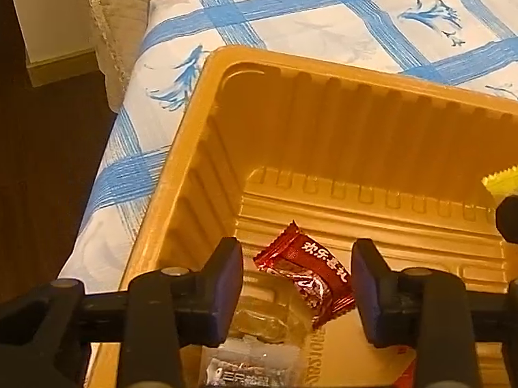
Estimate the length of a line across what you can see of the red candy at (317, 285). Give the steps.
True size ≈ 5.1 cm
Edge pixels: (275, 239), (343, 313)
Size in the image = sqrt((343 - 275)^2 + (313 - 239)^2) = 100 px
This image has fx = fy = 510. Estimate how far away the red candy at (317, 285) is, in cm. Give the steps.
Distance from the camera = focal length * true size / size in the image = 510 * 5.1 / 100 = 26.0 cm
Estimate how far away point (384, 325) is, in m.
0.10
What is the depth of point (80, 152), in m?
1.20
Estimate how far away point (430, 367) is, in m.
0.07
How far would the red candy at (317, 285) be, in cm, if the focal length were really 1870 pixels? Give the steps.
Distance from the camera = focal length * true size / size in the image = 1870 * 5.1 / 100 = 95.4 cm
